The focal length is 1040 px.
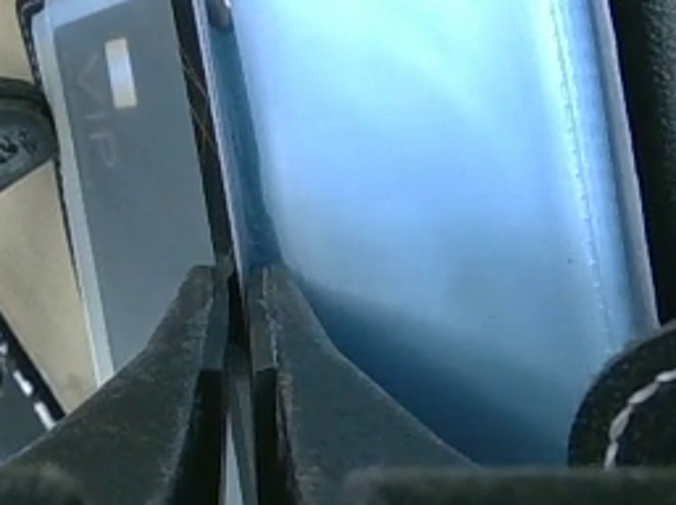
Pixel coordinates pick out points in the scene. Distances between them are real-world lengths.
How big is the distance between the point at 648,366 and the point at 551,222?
3.6 cm

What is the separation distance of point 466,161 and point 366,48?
0.065ft

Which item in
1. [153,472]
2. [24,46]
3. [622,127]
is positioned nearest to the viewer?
[153,472]

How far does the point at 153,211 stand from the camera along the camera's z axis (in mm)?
168

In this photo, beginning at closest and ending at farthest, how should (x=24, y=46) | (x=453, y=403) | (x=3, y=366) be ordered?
1. (x=453, y=403)
2. (x=24, y=46)
3. (x=3, y=366)

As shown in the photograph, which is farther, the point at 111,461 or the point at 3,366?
the point at 3,366

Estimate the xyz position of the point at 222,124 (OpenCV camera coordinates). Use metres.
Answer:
(-0.016, -0.018, 0.145)

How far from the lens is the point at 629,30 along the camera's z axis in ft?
0.32

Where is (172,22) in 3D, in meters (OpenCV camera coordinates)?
(-0.024, -0.034, 0.149)

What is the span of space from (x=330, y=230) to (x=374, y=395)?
4.1 cm

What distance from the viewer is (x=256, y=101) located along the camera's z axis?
141 millimetres

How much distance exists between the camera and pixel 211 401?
9.7cm

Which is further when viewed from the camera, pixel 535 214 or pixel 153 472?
pixel 535 214

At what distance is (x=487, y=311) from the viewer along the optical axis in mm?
115

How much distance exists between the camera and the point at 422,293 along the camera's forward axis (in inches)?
4.83

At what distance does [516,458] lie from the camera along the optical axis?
0.12 metres

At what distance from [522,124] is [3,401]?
234 millimetres

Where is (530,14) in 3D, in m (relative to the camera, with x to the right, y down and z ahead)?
(0.018, -0.023, 0.100)

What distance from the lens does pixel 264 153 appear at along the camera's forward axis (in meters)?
0.14

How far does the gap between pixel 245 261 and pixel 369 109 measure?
3.7cm

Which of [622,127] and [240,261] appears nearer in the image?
[622,127]

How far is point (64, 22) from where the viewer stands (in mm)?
182

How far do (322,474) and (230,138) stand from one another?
0.253 ft
